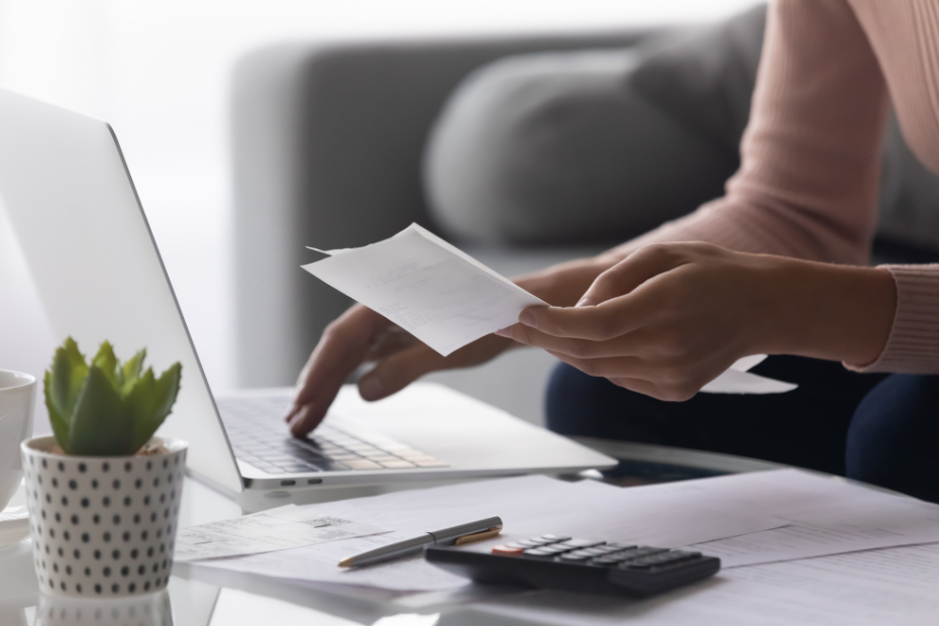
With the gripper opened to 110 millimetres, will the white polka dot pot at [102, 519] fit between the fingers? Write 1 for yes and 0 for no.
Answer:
1
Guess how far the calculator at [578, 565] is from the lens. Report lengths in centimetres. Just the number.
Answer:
64.9
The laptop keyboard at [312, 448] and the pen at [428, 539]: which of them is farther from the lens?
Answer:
laptop keyboard
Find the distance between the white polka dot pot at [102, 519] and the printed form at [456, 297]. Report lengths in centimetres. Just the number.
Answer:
19.3
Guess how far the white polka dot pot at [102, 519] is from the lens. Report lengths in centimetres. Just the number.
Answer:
64.7
